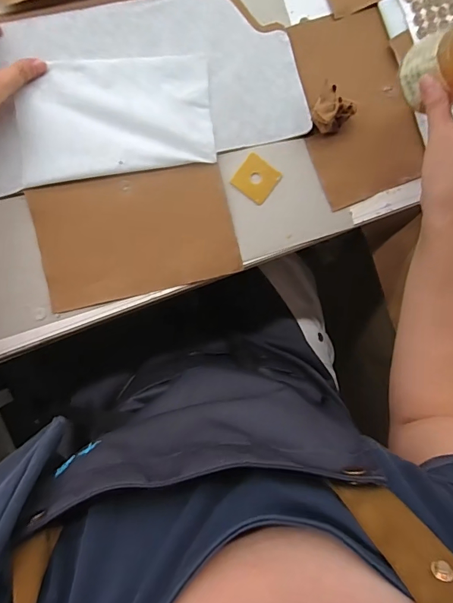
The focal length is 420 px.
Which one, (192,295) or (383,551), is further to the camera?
(192,295)

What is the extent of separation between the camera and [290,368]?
0.547m

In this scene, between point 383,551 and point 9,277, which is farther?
point 9,277

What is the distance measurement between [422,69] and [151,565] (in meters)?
0.431

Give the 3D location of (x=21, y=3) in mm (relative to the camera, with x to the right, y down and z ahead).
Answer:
(-213, -311, 439)

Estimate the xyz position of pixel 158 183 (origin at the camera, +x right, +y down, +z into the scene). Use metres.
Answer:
(-0.073, -0.126, 0.451)

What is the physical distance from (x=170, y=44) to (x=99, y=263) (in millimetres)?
247

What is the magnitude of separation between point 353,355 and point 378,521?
609 millimetres

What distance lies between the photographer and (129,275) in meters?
0.452

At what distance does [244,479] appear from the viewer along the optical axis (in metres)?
0.262

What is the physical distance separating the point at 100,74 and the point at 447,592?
510mm

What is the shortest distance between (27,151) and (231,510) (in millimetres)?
395

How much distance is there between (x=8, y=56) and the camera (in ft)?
1.418

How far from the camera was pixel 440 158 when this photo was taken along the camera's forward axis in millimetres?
366

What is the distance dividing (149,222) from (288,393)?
0.235 metres

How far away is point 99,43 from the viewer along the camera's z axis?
448 millimetres

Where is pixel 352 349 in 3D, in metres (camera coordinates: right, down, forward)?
(0.246, 0.093, 0.820)

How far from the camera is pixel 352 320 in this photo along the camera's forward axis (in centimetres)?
80.3

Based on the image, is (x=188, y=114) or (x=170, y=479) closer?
(x=170, y=479)

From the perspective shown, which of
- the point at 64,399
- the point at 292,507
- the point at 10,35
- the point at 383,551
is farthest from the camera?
the point at 64,399

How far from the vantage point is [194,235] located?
17.91 inches

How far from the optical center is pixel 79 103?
439mm

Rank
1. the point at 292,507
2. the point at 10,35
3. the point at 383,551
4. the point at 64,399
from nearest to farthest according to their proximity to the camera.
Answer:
the point at 383,551 < the point at 292,507 < the point at 10,35 < the point at 64,399
